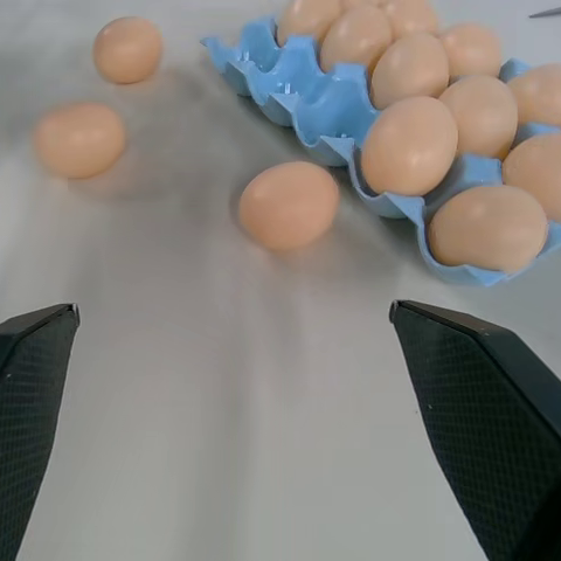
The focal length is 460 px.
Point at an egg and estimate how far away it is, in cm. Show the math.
Pixel: (409, 149)
Edges: (409, 98), (409, 195)
Size in the image = 195 - 98 = 97 px
Actual size ~ 4.8 cm
Distance = focal length * actual size / size in the image = 460 * 4.8 / 97 = 22.8 cm
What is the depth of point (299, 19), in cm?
30.9
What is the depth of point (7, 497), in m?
0.066
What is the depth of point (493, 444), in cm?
6.7
